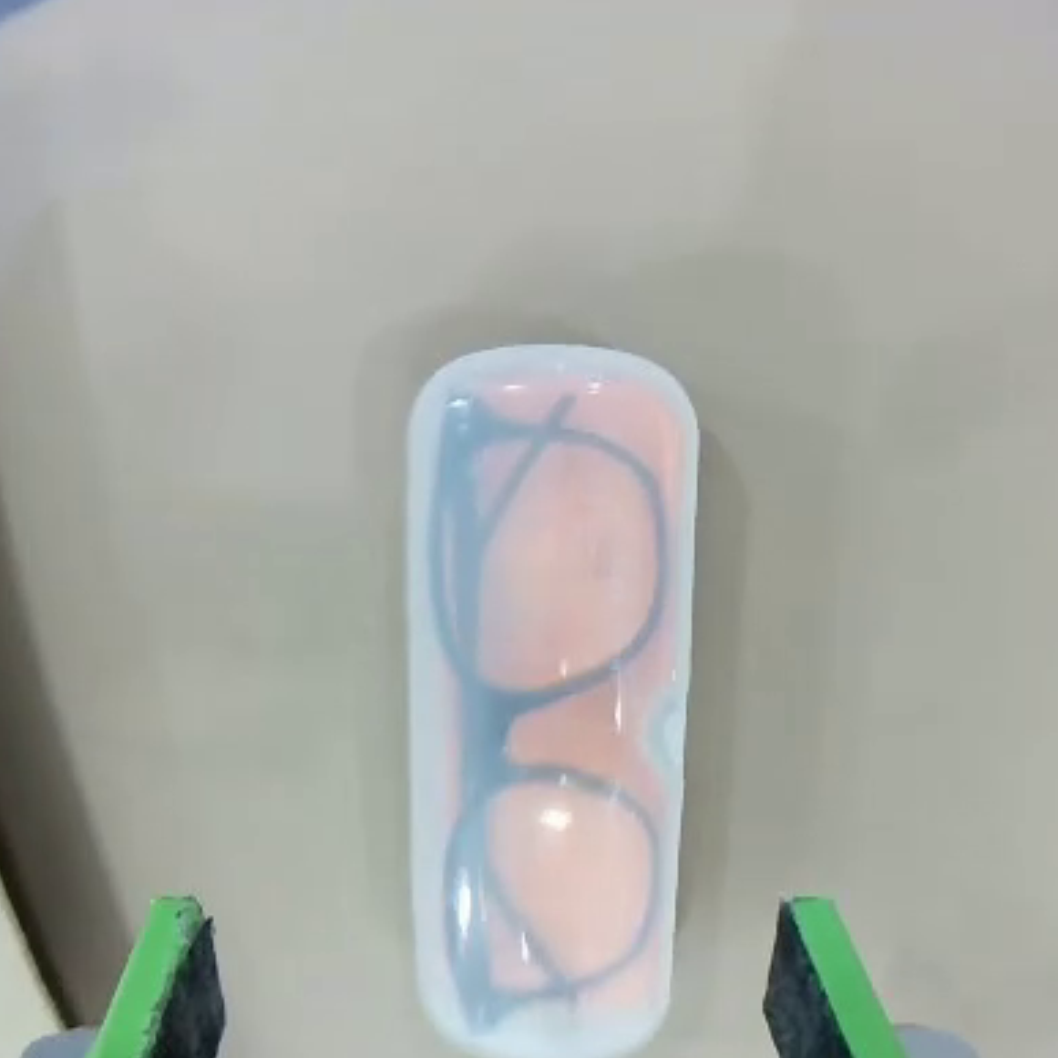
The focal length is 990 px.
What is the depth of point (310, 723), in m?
0.242
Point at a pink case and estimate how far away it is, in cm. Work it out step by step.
Position in the image: (553, 703)
Edge pixels: (409, 701), (688, 711)
Size in pixels = sqrt((688 - 409)^2 + (711 - 701)^2) = 279 px
Physical size: about 6.7 cm
Distance from the camera = focal length * physical size / size in pixels = 990 * 6.7 / 279 = 23.8 cm
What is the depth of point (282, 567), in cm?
23.4
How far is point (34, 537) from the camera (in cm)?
23.9
